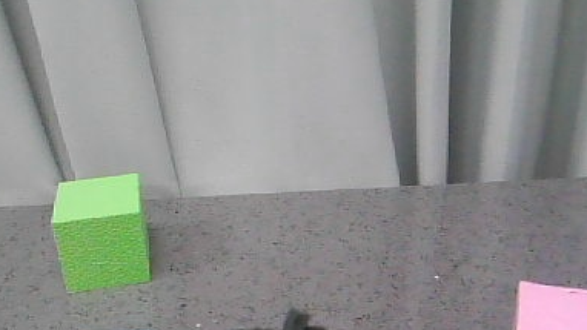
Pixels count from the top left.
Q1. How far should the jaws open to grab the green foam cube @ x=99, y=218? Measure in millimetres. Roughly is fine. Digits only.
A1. 62

